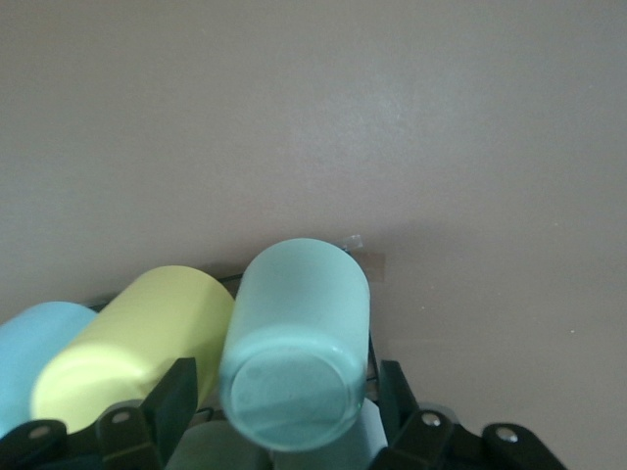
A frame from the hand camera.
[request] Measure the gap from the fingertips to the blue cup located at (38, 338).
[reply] My estimate: 129 millimetres.
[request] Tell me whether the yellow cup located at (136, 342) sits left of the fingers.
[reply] Yes.
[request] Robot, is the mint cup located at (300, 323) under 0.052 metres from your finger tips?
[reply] Yes.
